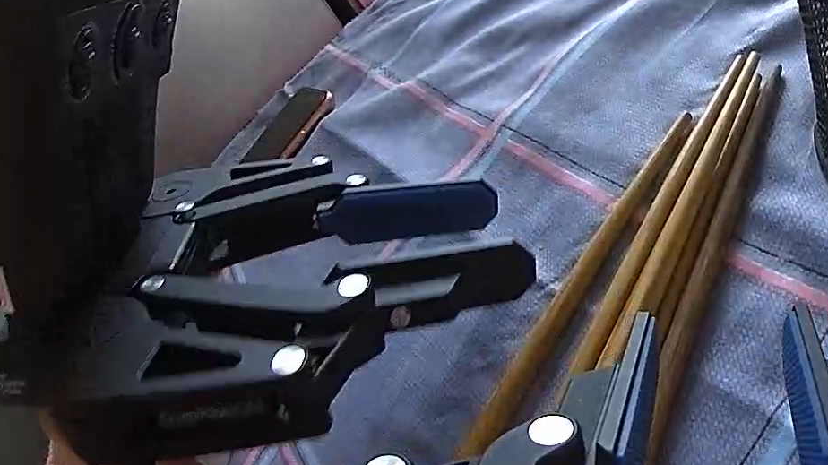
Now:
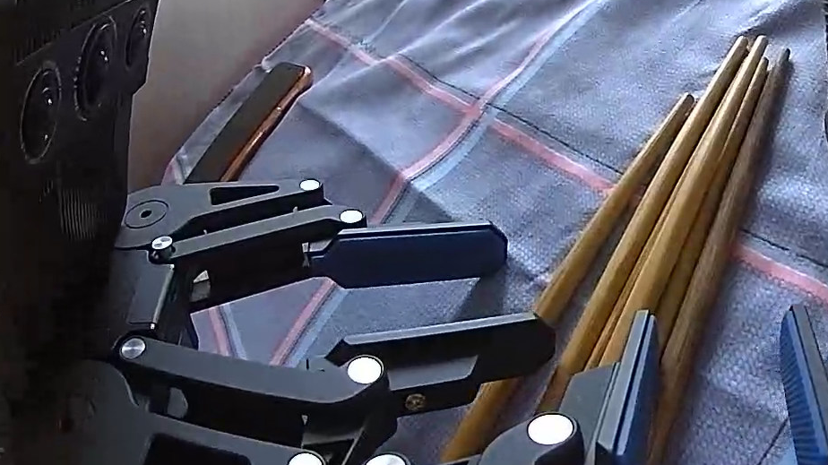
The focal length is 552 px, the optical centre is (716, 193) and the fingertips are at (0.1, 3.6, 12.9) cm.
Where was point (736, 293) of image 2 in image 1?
[729, 296]
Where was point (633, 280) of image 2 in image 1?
[636, 288]
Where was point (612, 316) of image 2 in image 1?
[616, 324]
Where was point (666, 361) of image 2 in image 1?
[662, 361]
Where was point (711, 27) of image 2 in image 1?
[709, 46]
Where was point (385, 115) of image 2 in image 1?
[405, 137]
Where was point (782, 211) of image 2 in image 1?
[772, 220]
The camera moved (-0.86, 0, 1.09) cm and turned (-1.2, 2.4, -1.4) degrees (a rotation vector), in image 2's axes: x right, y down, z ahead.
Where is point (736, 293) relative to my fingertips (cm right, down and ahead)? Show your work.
In image 1: (729, 296)
Lens distortion: small
With the camera's turn undone = (729, 296) rotated by (1.2, -2.4, 1.4) degrees = (704, 284)
Shift in x = 704 - 736 = -32 px
Pixels from centre = 704 - 716 = -12 px
Depth = (focal length * move right - pixels from centre * move ahead) / shift = (552 * (-0.86) - (-12) * 1.09) / (-32) = (-474.72 - (-13.08)) / (-32) = -461.64 / (-32) = 14.4 cm
Right of the camera = (x - centre x) * depth / focal length = (736 - 716) * 14.4 / 552 = 0.5 cm
Down from the camera = (y - centre y) * depth / focal length = (293 - 193) * 14.4 / 552 = 2.6 cm
Offset = (right, down, depth) - fingertips = (0.5, 2.6, 14.4) - (0.1, 3.6, 12.9) = (0.4, -1.0, 1.5) cm
If I closed now, would that point be between the fingertips? no
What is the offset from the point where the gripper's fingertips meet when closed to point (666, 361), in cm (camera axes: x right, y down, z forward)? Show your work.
In image 1: (662, 361)
Lens distortion: small
With the camera's turn undone = (662, 361) rotated by (1.2, -2.4, 1.4) degrees = (635, 348)
Shift in x = 635 - 666 = -31 px
Pixels from centre = 635 - 716 = -81 px
Depth = (focal length * move right - pixels from centre * move ahead) / shift = (552 * (-0.86) - (-81) * 1.09) / (-31) = (-474.72 - (-88.29)) / (-31) = -386.43 / (-31) = 12.5 cm
Right of the camera = (x - centre x) * depth / focal length = (666 - 716) * 12.5 / 552 = -1.1 cm
Down from the camera = (y - centre y) * depth / focal length = (361 - 193) * 12.5 / 552 = 3.8 cm
Offset = (right, down, depth) - fingertips = (-1.1, 3.8, 12.5) - (0.1, 3.6, 12.9) = (-1.2, 0.2, -0.4) cm
If I closed now, would that point be between the fingertips? yes
